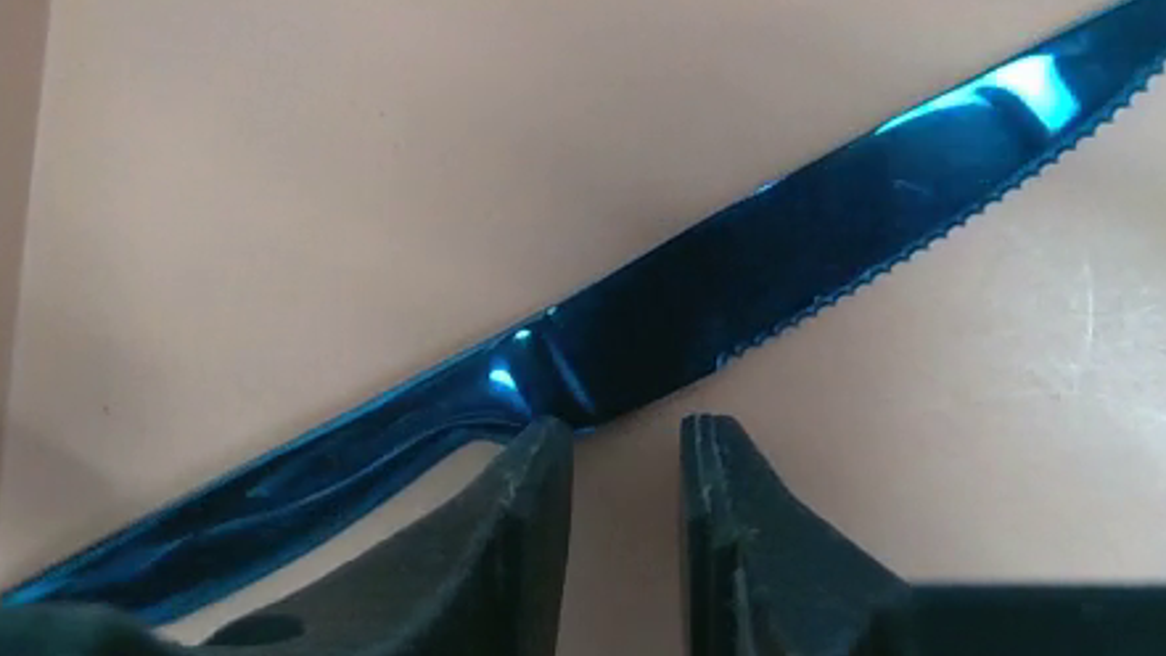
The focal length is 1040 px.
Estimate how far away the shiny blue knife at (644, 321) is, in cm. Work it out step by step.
Physical size ~ 1.9 cm
Opposite edges: (617, 270), (679, 386)
Apparent size = sqrt((679 - 617)**2 + (386 - 270)**2) = 132 px
Depth = focal length * physical size / apparent size = 1040 * 1.9 / 132 = 15.0 cm
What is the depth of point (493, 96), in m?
0.157
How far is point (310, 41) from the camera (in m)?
0.162
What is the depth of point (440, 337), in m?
0.159
